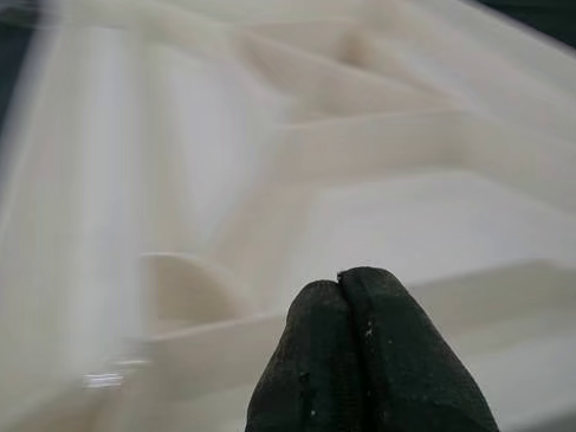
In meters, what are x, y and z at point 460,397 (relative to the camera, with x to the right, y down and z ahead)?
(0.022, 0.023, 0.060)

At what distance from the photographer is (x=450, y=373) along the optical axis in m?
0.06

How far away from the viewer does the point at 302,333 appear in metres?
0.07

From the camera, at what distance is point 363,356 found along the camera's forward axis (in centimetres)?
6.8

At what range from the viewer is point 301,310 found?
0.263 feet

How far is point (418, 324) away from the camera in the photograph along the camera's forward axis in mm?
71

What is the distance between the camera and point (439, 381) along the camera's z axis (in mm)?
62

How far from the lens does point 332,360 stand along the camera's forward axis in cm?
6.6

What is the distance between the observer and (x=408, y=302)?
7.8 centimetres

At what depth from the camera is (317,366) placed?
64mm
